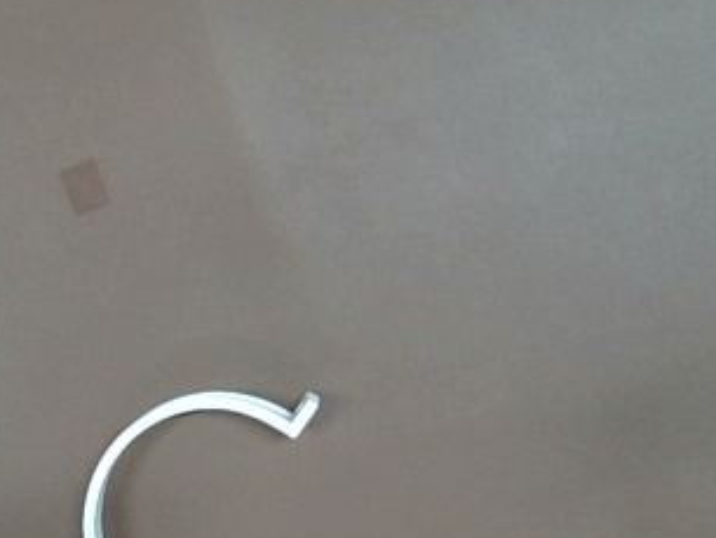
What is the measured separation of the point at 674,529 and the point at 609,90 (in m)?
0.27

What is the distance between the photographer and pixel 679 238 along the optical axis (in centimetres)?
58.8

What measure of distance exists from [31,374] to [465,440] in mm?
271

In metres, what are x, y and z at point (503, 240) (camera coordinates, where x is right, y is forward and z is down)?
(0.086, 0.576, -0.016)

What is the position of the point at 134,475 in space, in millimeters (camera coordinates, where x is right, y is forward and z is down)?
(-138, 544, 128)

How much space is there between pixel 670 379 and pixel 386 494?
0.19 m

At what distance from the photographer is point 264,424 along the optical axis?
21.83 inches

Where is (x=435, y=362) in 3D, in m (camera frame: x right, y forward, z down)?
(0.046, 0.568, 0.058)

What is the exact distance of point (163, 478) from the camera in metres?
0.55

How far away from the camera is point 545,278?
1.896ft

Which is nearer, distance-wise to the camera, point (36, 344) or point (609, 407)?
point (36, 344)

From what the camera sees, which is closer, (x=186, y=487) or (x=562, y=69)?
(x=186, y=487)

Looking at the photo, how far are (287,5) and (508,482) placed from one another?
32.0 centimetres

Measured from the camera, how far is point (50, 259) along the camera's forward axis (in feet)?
1.78

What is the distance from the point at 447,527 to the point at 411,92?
10.49 inches

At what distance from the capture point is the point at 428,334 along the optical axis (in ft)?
1.86

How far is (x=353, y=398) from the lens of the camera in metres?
0.56

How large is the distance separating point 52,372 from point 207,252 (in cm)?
12.1

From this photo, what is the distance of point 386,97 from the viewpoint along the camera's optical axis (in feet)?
1.87

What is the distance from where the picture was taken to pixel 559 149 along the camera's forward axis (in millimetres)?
582
